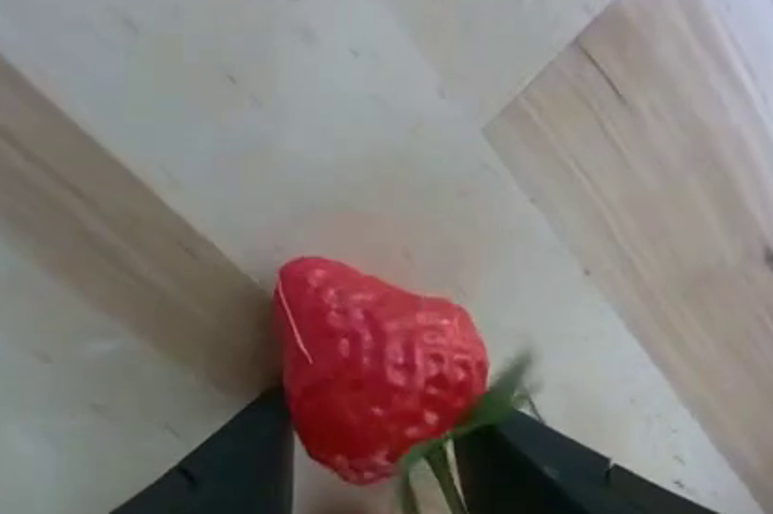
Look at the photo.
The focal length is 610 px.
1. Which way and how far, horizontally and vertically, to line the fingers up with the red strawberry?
The move is 0.003 metres left and 0.019 metres up.
